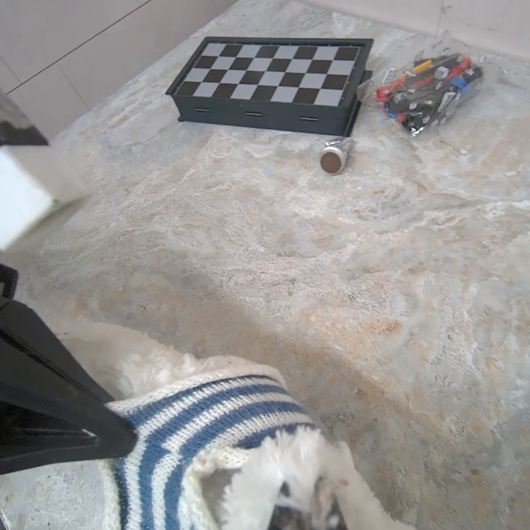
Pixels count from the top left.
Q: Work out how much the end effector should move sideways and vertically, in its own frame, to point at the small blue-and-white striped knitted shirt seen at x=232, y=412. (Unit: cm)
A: 2.9 left, then 2.2 down
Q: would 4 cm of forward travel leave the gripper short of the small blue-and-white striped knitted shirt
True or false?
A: true
